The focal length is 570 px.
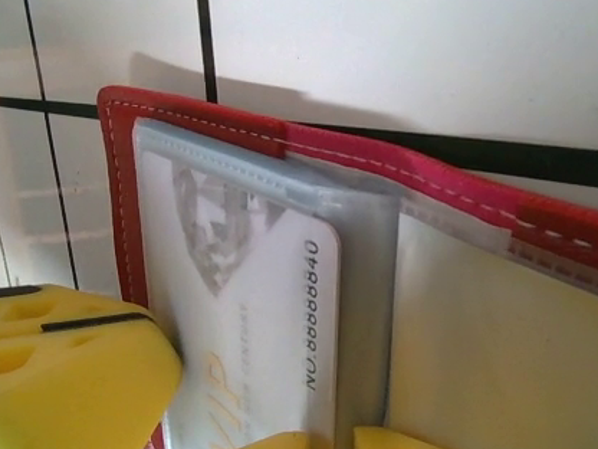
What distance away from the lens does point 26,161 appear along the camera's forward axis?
21.5cm

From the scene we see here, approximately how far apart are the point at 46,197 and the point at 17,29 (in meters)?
0.056

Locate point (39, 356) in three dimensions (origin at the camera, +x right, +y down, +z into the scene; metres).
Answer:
(-0.049, 0.025, 0.108)

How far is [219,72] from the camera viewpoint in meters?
0.108

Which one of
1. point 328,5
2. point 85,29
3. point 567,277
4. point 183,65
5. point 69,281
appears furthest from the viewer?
point 69,281

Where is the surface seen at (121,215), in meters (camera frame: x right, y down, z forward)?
(-0.042, -0.002, 0.136)

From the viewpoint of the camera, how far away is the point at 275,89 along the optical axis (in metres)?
0.097

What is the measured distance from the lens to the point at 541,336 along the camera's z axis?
6.7cm

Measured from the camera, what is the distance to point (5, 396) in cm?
9.5

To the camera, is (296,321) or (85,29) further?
(85,29)

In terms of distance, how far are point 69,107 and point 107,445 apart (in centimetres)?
10.3

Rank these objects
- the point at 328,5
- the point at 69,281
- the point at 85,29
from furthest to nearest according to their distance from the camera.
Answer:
the point at 69,281
the point at 85,29
the point at 328,5

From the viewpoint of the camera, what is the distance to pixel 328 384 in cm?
8.4

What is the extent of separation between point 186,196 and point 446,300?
0.174 feet

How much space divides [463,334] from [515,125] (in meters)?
0.028

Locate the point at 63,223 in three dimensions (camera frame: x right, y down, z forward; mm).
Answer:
(-81, 0, 199)

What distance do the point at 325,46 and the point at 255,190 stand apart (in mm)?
24

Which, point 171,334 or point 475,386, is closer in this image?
point 475,386

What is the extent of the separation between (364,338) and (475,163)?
0.030 meters

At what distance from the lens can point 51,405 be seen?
100 mm

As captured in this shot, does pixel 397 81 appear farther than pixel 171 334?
No

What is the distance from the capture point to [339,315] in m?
0.080

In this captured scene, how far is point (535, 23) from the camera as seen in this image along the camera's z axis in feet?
0.200
